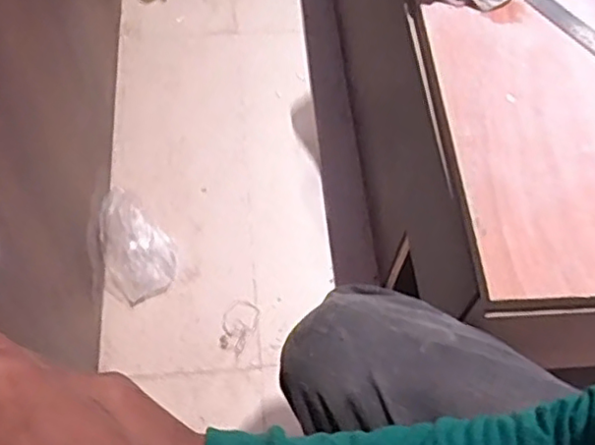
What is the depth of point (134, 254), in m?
0.836
